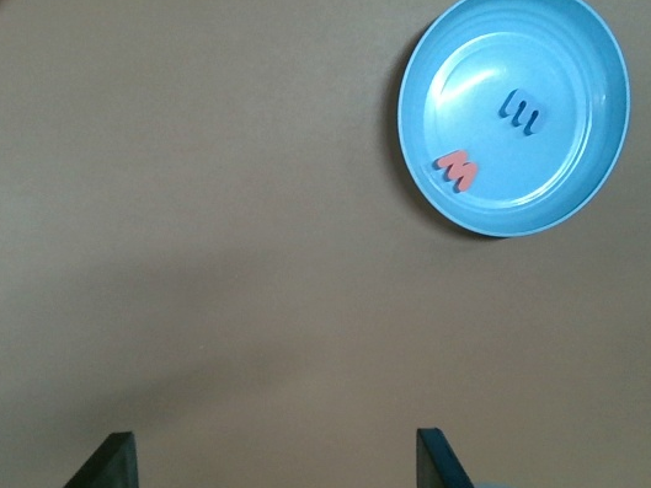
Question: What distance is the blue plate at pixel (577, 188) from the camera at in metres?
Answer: about 0.417 metres

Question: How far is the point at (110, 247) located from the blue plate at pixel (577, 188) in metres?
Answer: about 0.399 metres

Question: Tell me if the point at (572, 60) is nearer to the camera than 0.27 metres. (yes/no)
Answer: no

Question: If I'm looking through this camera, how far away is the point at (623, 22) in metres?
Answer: about 0.418 metres

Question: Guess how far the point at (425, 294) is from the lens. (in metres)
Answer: about 0.428 metres

